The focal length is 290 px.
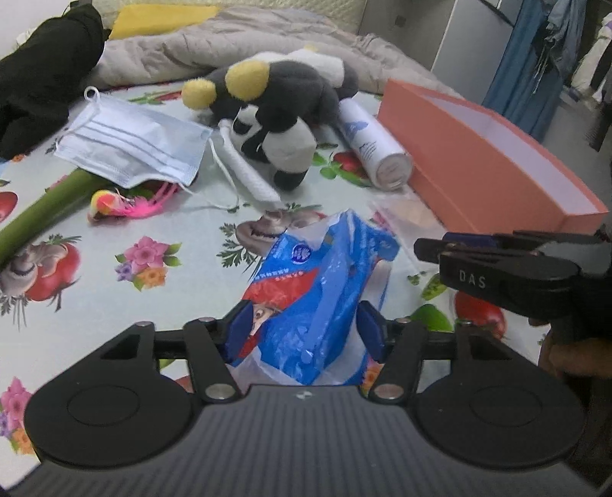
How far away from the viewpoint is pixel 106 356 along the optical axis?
65 mm

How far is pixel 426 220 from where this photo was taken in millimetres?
329

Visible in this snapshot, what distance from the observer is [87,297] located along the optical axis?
0.172m

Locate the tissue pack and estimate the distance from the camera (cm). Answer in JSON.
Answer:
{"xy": [306, 290], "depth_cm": 14.1}

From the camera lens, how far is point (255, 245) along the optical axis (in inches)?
9.80

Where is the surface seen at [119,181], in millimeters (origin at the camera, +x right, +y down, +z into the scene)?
(-188, -60, 241)

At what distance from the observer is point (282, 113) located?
25.9cm

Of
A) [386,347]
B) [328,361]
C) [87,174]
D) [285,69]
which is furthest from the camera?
[285,69]

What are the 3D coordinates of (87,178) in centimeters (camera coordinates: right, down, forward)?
(-22.7, -6.5, 23.0)

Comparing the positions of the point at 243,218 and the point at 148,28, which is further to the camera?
the point at 148,28

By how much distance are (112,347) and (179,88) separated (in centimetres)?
58.1

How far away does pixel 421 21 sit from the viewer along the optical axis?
1.523 metres

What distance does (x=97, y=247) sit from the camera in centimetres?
20.6

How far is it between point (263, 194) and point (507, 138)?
539 mm

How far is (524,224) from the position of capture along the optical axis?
0.218m

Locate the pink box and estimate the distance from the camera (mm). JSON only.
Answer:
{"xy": [493, 168], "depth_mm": 246}

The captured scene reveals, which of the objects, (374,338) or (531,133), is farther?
(531,133)

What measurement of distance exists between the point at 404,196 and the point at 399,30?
2.173 m

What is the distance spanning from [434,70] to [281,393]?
7.152ft
